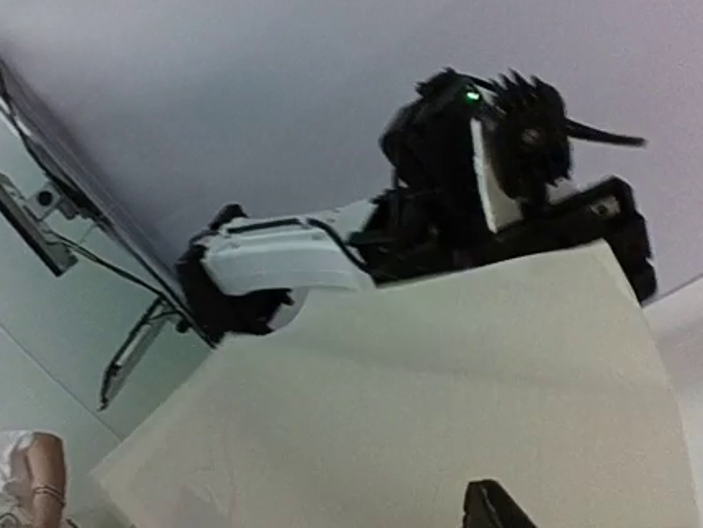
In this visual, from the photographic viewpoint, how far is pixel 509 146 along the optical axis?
231 millimetres

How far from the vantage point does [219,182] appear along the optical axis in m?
0.732

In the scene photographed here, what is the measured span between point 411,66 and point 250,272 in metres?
0.292

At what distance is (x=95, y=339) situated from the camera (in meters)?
1.537

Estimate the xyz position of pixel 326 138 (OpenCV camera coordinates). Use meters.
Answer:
(-0.030, -0.152, 0.666)

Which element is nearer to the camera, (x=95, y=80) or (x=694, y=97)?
(x=694, y=97)

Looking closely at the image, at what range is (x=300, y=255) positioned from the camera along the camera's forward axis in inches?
17.87

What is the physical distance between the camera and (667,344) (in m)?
0.624

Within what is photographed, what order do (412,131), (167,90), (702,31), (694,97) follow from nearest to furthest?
(412,131)
(702,31)
(694,97)
(167,90)

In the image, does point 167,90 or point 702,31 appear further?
point 167,90

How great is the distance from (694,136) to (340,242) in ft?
1.474

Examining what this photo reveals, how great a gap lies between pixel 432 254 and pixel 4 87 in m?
0.700

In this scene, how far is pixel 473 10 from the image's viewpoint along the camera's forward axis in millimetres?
546

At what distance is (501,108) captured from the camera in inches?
8.67

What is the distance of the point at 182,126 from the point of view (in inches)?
27.39

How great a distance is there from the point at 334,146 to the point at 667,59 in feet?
1.331

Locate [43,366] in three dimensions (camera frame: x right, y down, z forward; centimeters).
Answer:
(-103.4, 36.1, 168.5)
